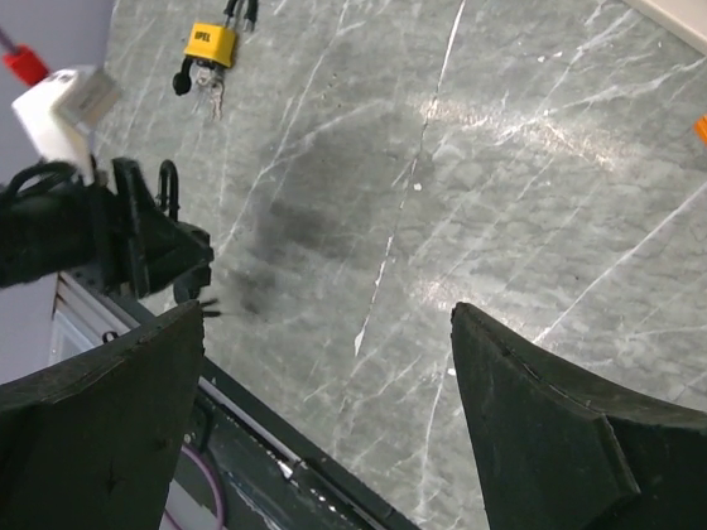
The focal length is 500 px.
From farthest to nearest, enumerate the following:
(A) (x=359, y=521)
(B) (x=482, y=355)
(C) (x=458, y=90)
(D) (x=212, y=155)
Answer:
1. (D) (x=212, y=155)
2. (A) (x=359, y=521)
3. (C) (x=458, y=90)
4. (B) (x=482, y=355)

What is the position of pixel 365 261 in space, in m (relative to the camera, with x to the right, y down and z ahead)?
(0.010, -0.003, 0.417)

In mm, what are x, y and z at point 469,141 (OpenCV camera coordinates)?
(83, -89, 356)

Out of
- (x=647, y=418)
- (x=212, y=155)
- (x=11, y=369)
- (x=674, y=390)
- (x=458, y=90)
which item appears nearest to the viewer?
(x=647, y=418)

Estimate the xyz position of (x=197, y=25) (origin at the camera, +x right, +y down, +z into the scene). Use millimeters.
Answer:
(-158, -242, 488)

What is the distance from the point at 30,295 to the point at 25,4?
0.407 meters

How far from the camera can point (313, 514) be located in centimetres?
46.8

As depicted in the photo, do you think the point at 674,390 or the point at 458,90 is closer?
the point at 674,390

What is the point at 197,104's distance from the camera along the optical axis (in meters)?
0.536

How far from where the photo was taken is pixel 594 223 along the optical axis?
0.311 meters

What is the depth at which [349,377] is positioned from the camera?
43.6 cm

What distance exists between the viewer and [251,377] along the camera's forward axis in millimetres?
512

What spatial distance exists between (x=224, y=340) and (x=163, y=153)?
23.5cm

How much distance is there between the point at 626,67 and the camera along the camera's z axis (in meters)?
0.294

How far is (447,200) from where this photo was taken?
0.369 m

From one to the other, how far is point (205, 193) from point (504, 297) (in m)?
0.343

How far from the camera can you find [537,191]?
13.01 inches

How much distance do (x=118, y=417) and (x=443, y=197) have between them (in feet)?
1.017

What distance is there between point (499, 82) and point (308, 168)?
182mm

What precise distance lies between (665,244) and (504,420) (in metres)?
0.246

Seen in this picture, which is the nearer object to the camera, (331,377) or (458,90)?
(458,90)

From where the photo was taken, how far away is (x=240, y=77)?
494 mm

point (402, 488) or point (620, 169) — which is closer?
point (620, 169)
